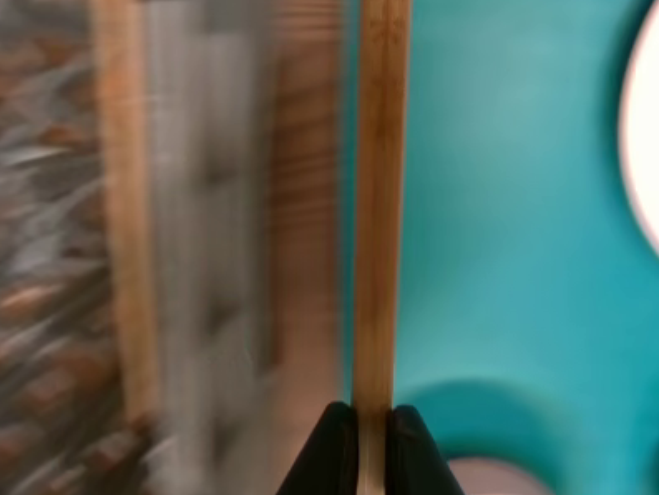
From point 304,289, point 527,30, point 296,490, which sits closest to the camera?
point 296,490

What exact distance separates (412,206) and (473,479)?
0.136 meters

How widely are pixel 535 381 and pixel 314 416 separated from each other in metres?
0.117

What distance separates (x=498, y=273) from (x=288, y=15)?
15.3 centimetres

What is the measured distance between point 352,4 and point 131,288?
15.6cm

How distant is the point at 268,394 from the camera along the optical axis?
277 millimetres

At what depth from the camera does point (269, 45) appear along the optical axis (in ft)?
0.789

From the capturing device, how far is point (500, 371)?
270 millimetres

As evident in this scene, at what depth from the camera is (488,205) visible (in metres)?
0.247

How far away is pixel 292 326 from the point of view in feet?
0.910

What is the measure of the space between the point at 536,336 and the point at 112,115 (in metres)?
0.218

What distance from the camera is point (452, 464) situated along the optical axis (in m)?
0.276

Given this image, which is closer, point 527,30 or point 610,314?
point 527,30

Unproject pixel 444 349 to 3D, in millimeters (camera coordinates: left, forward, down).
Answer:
(-58, 270, 52)

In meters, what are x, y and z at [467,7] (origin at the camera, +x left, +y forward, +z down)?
(-0.059, 0.225, -0.103)

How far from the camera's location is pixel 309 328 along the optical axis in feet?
0.906

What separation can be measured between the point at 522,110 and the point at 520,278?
7.9 centimetres

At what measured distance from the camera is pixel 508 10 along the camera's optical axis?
0.223 metres

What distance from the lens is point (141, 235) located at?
236mm

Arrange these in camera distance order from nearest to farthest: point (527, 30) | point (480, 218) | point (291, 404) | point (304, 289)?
point (527, 30) < point (480, 218) < point (304, 289) < point (291, 404)

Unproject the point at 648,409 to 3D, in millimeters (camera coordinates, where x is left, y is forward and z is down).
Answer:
(-164, 266, 84)

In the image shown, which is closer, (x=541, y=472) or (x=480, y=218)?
(x=480, y=218)

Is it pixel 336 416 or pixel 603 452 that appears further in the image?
pixel 603 452
